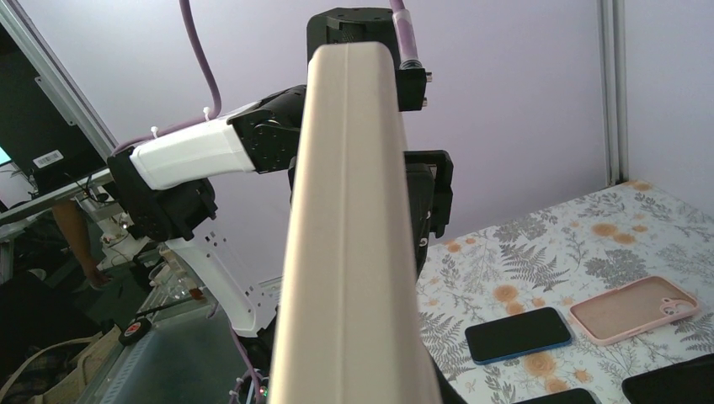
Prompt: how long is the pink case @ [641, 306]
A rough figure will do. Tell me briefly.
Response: around 155 millimeters

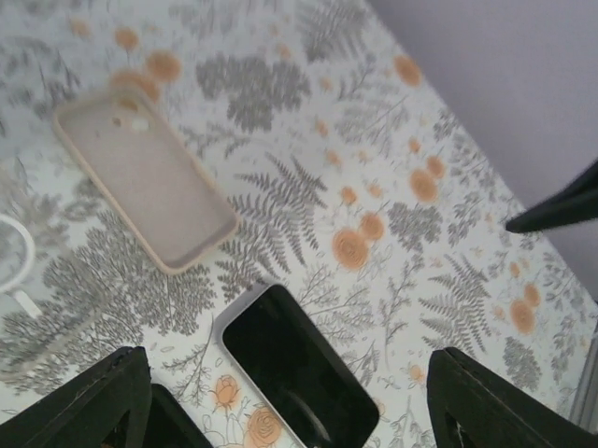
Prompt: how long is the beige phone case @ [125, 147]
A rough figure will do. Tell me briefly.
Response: around 154 millimeters

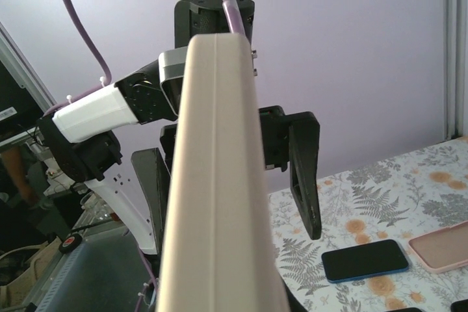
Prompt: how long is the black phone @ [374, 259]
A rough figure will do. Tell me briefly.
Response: around 148 millimeters

